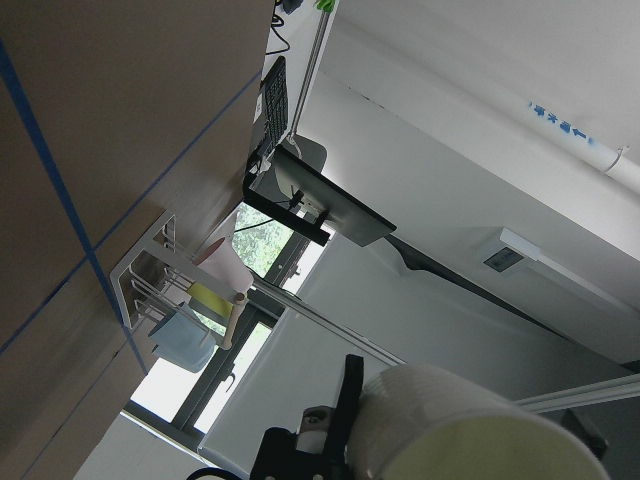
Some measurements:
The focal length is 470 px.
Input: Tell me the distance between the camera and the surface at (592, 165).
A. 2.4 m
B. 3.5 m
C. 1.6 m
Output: A
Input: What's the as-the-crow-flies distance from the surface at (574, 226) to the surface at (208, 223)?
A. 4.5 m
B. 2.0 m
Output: B
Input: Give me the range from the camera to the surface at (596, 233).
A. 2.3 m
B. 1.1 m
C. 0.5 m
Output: A
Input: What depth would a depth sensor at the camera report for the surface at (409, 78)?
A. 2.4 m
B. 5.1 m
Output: A
